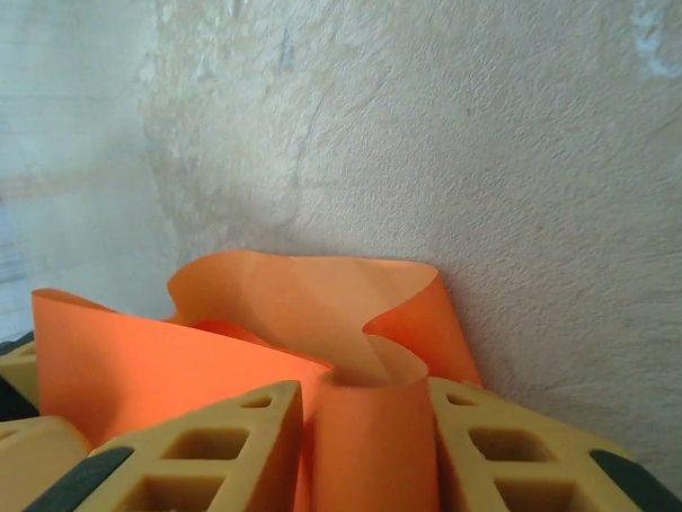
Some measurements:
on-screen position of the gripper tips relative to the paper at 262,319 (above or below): below
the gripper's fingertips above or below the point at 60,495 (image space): above
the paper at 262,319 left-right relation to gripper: left
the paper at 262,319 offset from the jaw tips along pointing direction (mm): 43
